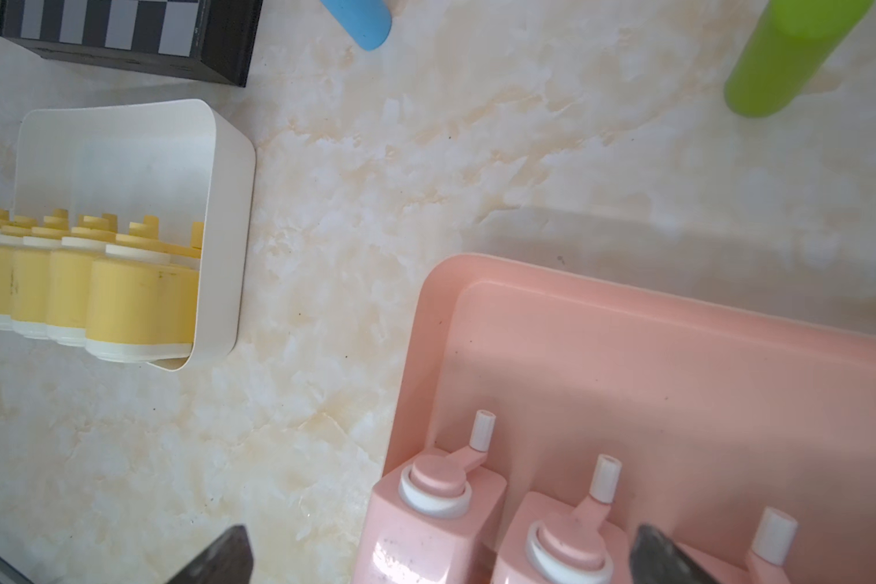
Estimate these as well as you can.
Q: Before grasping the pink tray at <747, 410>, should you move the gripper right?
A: yes
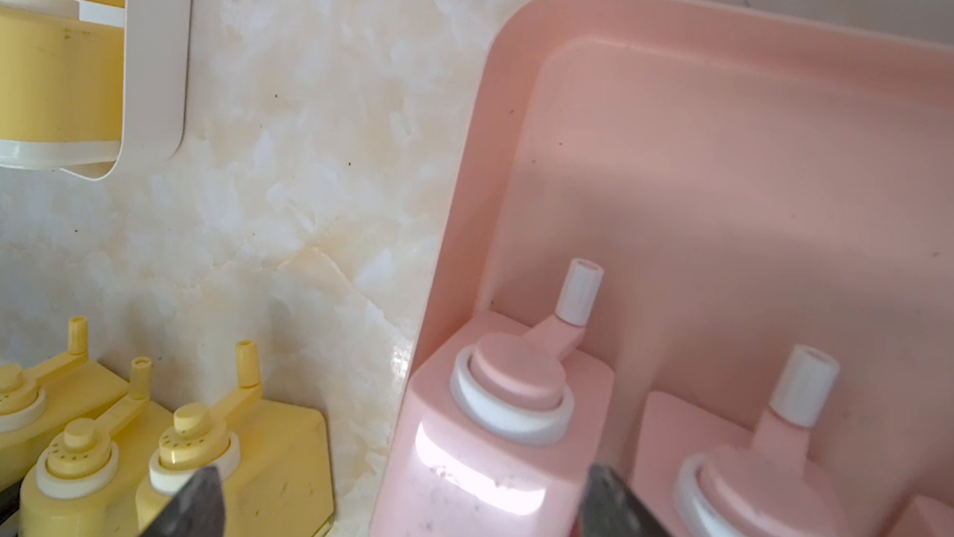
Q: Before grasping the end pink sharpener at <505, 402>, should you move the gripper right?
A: yes
